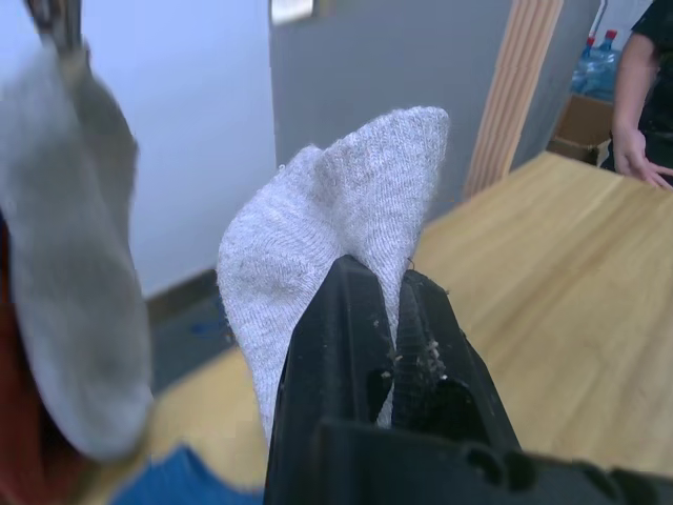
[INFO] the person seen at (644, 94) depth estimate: 86.8 centimeters
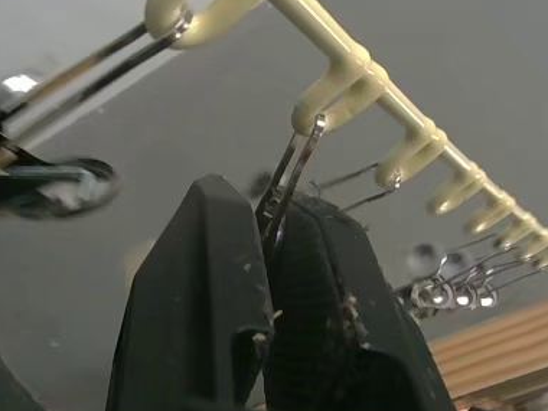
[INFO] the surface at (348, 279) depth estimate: 7.5 centimeters
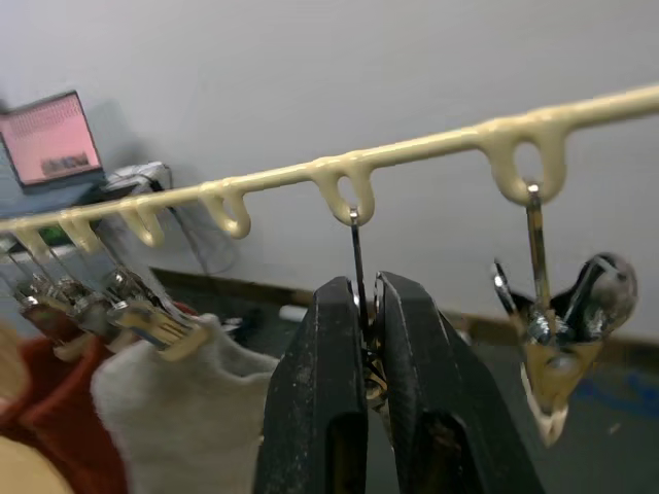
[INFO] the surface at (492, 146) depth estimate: 9.5 centimeters
